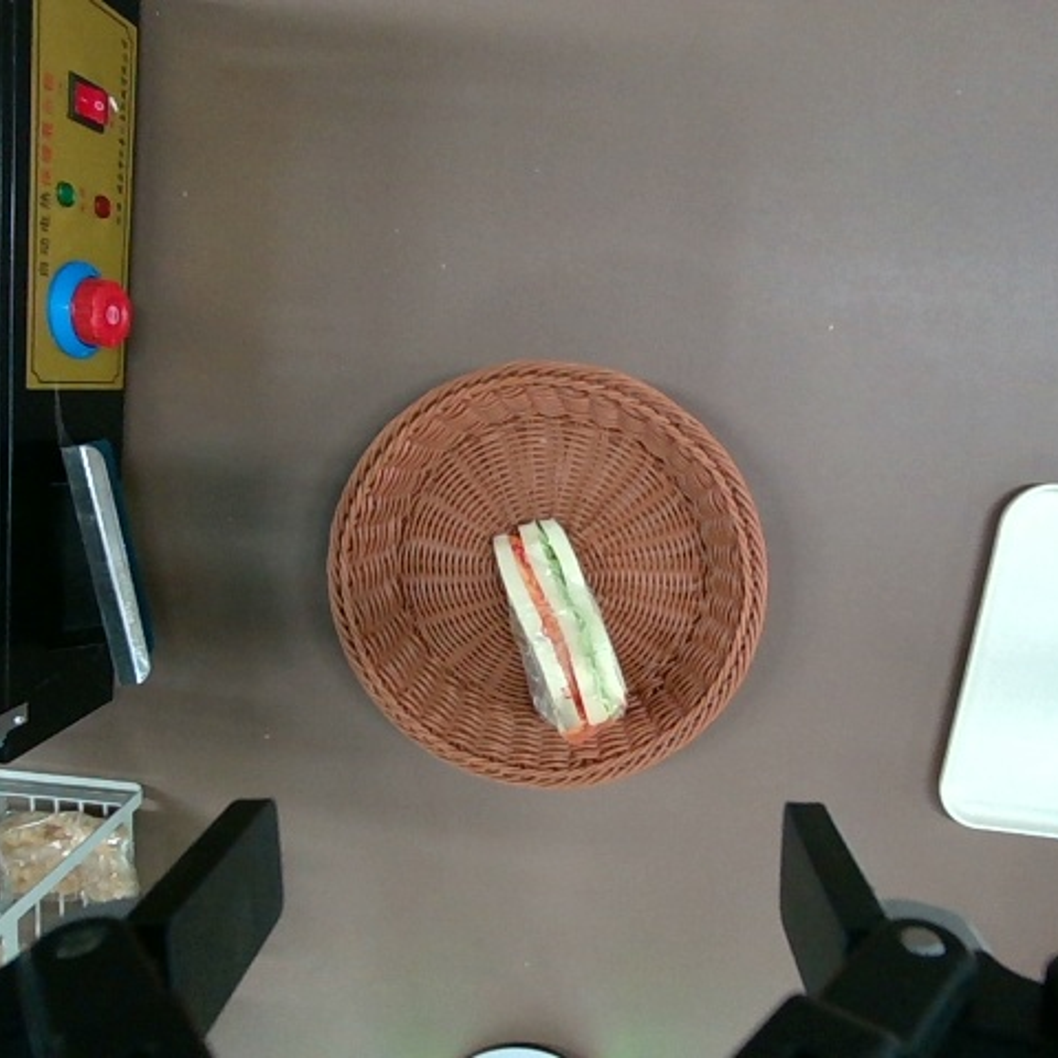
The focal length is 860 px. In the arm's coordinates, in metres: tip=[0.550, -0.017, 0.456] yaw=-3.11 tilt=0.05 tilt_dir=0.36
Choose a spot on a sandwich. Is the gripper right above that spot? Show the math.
Sandwich: pixel (558, 629)
Spot straight below the gripper: (611, 499)
Offset right in the image ≈ -0.031 m
Offset up in the image ≈ -0.073 m
Image right, in the arm's axes = (cos(yaw), sin(yaw)) = (cos(-3.11), sin(-3.11)) = (-1.000, -0.032)
Image up, in the arm's axes = (-sin(yaw), cos(yaw)) = (0.032, -1.000)
Move = offset right * image right + offset up * image up = -0.031 * (-1.000, -0.032) + (-0.073) * (0.032, -1.000) = (0.029, 0.074) m
Goal = tip + move = (0.550, -0.017) + (0.029, 0.074) = (0.579, 0.057) m
Length of the move = sqrt(0.029^2 + 0.074^2) = 0.079 m
Lined up (within 0.02 m)? 0.079 >= 0.02, so no
